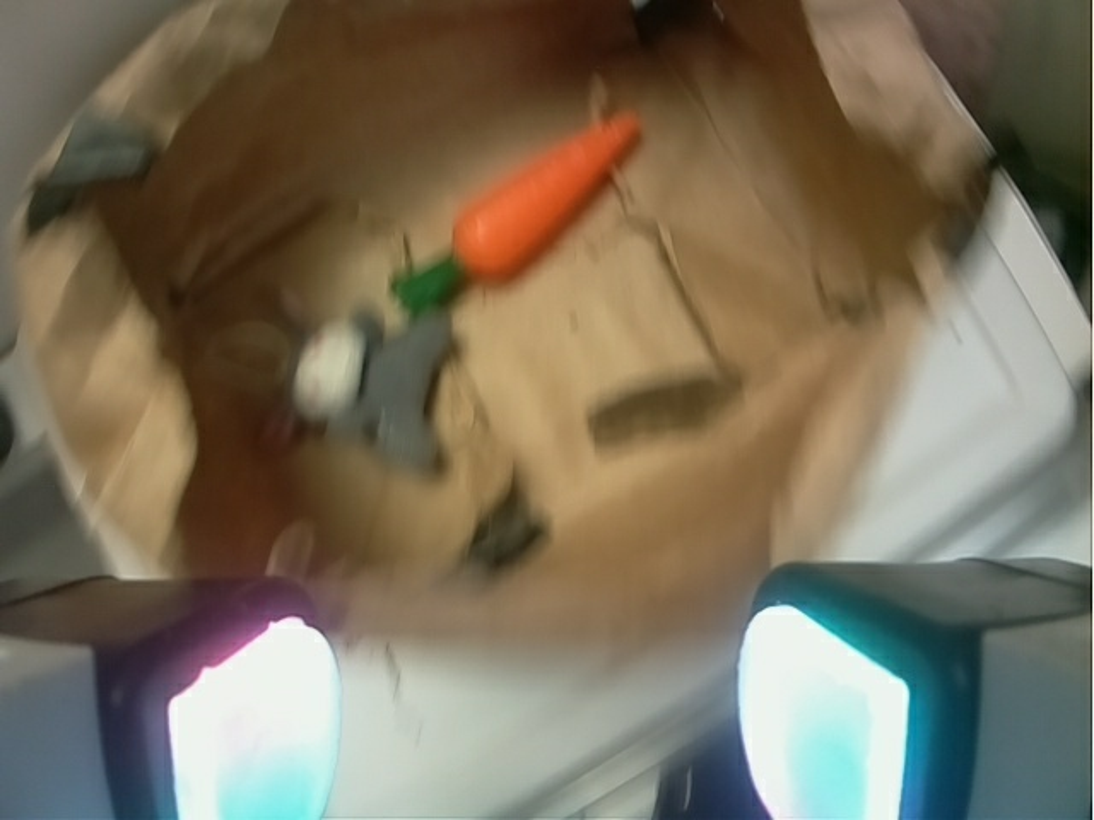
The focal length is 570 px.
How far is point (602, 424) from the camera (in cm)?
22.9
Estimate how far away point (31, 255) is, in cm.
14.1
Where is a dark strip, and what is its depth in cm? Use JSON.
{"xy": [660, 405], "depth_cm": 23.2}
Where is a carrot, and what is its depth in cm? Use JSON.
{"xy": [539, 202], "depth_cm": 22.6}
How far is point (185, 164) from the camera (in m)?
0.19
